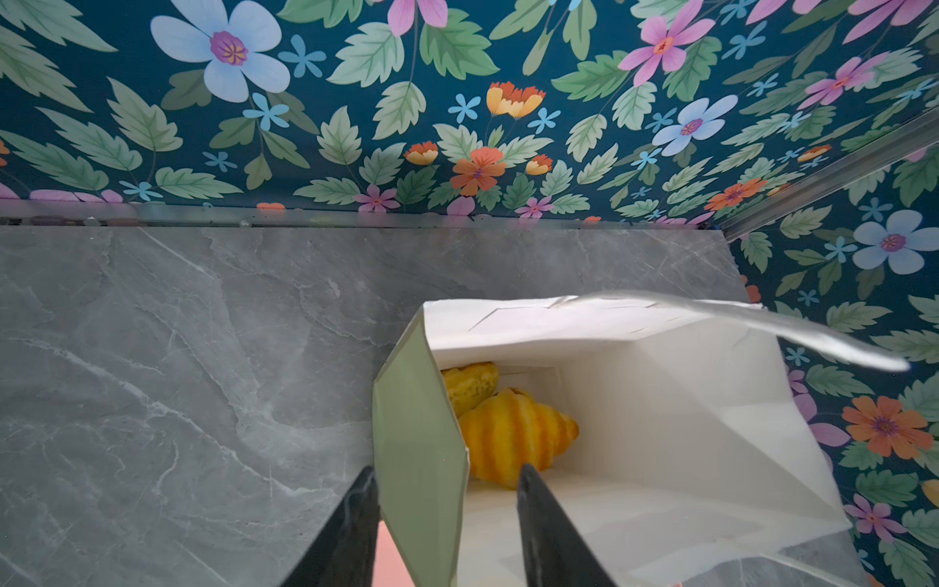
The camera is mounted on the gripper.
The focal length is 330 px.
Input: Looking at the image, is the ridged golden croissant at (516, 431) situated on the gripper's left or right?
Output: Right
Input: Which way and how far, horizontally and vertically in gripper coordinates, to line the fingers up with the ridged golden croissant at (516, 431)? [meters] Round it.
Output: 0.06 m right, 0.14 m down
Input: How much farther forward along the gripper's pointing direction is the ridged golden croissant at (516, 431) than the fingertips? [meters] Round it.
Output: 0.15 m
